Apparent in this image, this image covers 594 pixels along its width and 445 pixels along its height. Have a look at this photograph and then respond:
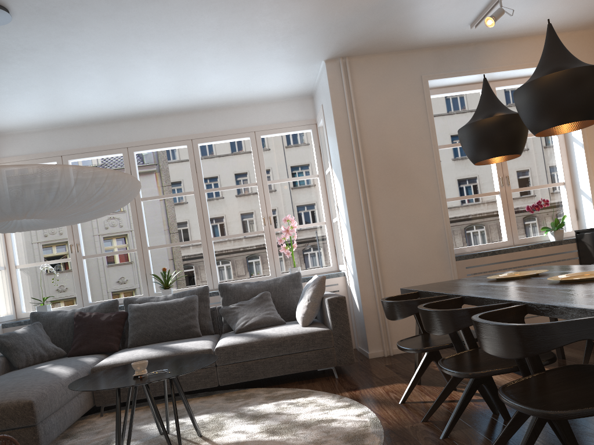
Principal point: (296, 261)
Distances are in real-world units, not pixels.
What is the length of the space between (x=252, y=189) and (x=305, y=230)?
7.96 meters

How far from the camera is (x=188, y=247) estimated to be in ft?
199

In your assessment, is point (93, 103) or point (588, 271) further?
point (93, 103)

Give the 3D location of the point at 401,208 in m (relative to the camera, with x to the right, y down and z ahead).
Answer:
(0.97, -0.49, 4.78)

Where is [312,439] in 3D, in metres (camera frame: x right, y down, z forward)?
(0.09, 0.96, 2.75)

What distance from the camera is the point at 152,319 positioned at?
4.68 m

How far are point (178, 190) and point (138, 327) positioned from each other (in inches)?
2291

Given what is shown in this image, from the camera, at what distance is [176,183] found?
60.8 metres

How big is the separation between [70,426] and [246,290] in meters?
1.90

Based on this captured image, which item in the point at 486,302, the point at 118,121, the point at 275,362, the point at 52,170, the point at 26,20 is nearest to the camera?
the point at 486,302

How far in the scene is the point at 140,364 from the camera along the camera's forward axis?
2843 mm

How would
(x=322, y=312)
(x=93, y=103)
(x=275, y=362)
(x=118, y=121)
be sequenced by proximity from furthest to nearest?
(x=118, y=121), (x=93, y=103), (x=322, y=312), (x=275, y=362)

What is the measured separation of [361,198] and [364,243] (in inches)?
16.4

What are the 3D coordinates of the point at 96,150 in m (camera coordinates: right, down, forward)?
(-2.14, -1.18, 5.48)

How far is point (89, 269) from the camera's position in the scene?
6006cm

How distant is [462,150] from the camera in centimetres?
5029

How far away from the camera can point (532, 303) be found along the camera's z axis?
193 cm

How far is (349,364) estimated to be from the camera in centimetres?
414

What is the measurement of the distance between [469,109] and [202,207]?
50.1 m

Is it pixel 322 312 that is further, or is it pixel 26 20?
pixel 322 312

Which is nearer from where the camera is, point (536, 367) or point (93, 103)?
point (536, 367)

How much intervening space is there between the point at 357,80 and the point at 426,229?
153 cm

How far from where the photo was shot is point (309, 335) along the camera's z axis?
411cm
